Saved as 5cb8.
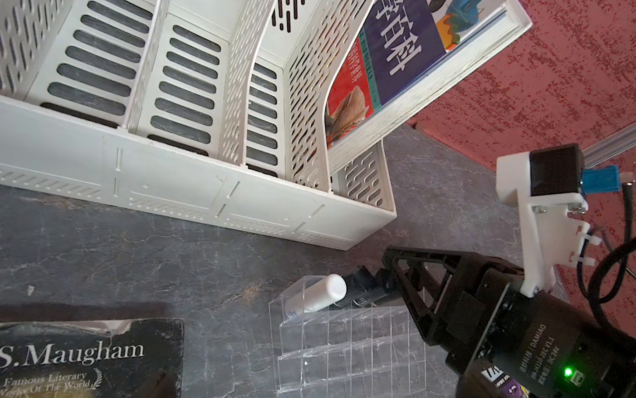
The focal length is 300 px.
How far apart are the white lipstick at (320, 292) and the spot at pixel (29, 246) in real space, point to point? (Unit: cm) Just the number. 20.8
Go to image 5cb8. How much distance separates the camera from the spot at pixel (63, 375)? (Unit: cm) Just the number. 17.8
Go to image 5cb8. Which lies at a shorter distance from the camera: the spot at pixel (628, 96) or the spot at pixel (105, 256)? spot at pixel (105, 256)
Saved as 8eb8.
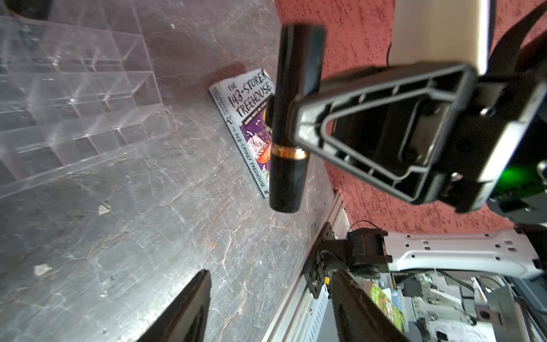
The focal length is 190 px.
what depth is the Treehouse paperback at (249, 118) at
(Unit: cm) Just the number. 32.3
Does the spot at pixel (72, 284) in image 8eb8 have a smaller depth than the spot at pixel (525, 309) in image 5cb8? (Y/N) Y.
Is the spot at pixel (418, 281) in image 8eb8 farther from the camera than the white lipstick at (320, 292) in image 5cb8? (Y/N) Y.
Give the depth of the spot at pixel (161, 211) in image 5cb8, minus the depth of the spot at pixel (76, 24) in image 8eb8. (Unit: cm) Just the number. 8.9
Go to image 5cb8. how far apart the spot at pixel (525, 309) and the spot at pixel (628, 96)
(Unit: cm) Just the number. 69.2
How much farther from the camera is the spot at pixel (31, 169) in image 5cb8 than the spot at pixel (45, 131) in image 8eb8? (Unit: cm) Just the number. 6.6
